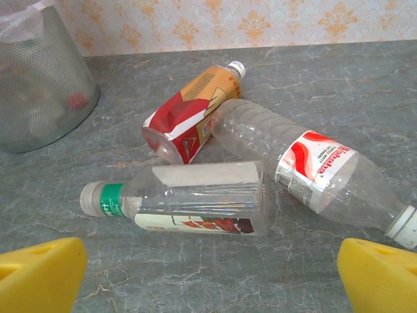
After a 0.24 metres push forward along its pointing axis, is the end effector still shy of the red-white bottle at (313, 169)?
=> Nope
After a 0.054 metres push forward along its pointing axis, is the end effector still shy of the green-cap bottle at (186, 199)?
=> Yep
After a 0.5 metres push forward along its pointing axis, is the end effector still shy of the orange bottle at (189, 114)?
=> Nope
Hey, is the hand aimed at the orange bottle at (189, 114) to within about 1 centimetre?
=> Nope
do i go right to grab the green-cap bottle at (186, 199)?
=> Nope
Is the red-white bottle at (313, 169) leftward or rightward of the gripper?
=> To line up with the red-white bottle at (313, 169), the gripper must shift right.
